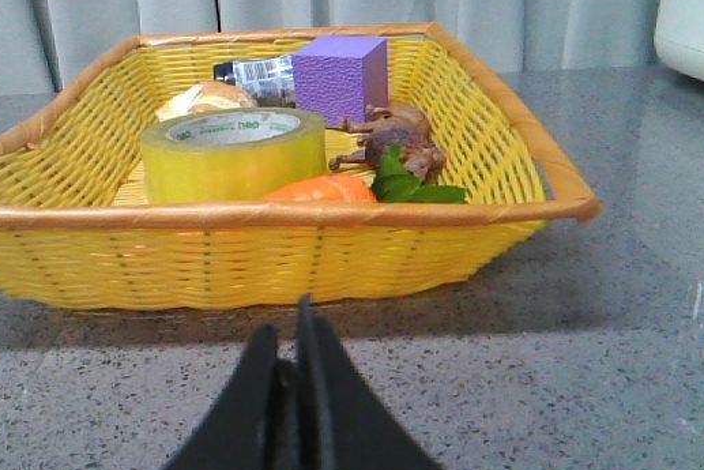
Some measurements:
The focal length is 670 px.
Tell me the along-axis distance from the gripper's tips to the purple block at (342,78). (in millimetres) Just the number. 416
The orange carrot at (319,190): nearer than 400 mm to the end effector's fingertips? yes
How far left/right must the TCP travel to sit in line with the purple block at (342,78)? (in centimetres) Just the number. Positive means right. 4.2
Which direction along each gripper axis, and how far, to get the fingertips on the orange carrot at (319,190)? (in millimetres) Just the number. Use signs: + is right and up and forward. 15, -44, 210
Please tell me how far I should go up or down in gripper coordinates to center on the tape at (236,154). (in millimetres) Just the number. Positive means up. -36
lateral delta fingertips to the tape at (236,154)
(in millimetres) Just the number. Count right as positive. -28
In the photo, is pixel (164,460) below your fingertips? yes
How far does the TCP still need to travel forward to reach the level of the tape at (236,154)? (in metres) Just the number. 0.239
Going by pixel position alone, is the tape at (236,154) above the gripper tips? yes
